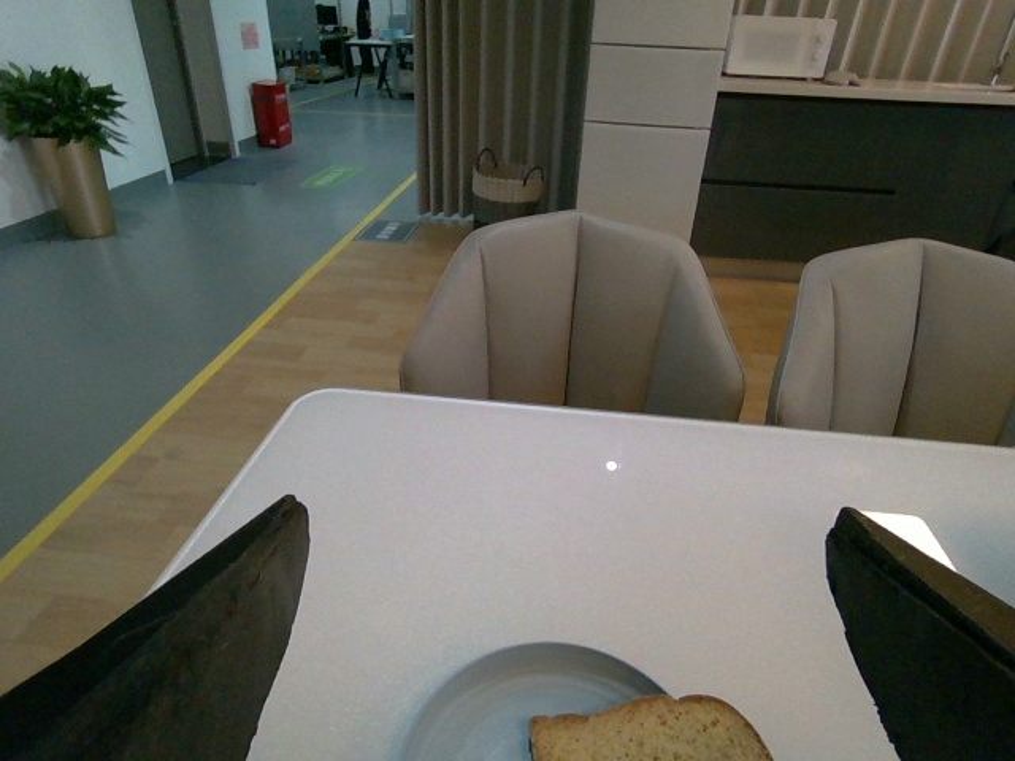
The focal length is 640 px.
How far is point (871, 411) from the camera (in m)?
0.899
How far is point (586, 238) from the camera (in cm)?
91.7
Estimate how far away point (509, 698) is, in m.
0.452
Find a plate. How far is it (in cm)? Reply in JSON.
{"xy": [474, 712], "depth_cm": 44.1}
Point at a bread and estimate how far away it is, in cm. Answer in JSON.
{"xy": [651, 731], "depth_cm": 39.7}
